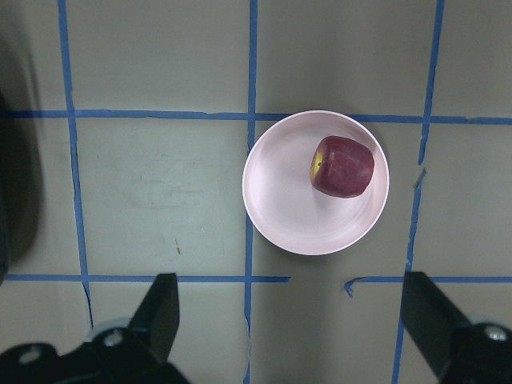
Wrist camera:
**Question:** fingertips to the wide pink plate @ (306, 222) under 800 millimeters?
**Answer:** Yes

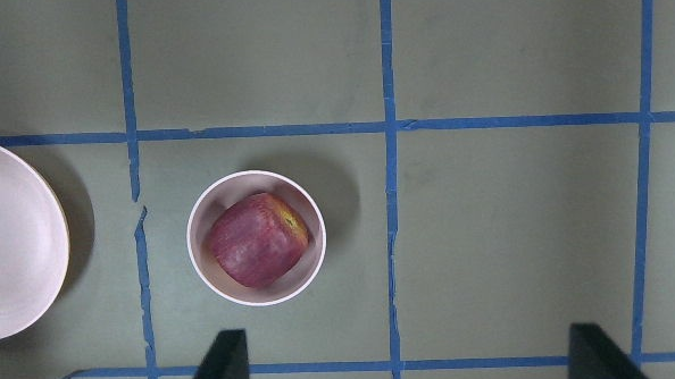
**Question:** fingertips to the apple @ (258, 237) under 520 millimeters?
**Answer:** Yes

